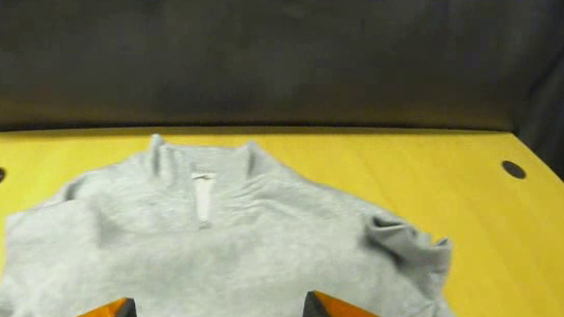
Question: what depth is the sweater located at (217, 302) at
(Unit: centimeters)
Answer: Looks like 23.6 centimetres.

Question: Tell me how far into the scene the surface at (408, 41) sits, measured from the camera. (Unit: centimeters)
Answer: The surface at (408, 41) sits about 42.5 centimetres away.

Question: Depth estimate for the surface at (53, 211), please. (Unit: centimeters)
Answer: The camera is 27.2 centimetres from the surface at (53, 211).

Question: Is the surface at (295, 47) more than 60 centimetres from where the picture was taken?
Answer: nope

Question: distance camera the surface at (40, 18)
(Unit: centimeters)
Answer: Its depth is about 29.4 centimetres.

